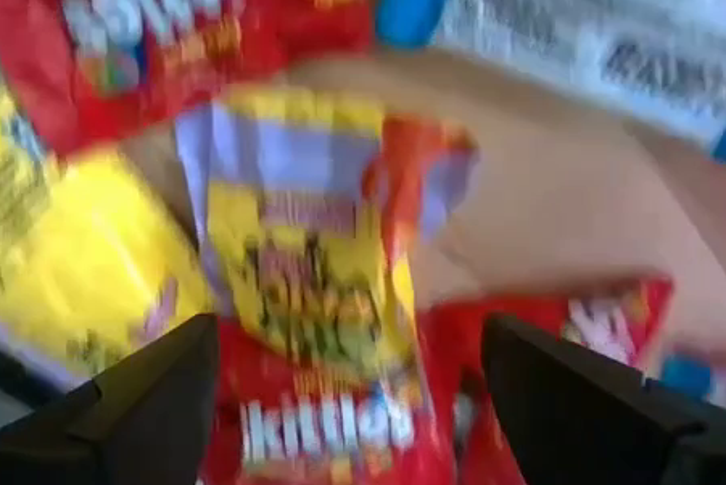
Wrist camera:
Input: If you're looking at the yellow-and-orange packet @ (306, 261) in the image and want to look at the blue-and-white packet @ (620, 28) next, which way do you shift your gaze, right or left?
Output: Right.
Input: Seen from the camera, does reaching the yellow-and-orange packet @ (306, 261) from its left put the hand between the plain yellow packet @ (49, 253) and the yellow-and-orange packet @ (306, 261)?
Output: Yes.
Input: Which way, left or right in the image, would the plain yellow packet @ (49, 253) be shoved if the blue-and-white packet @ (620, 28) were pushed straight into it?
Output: Left.
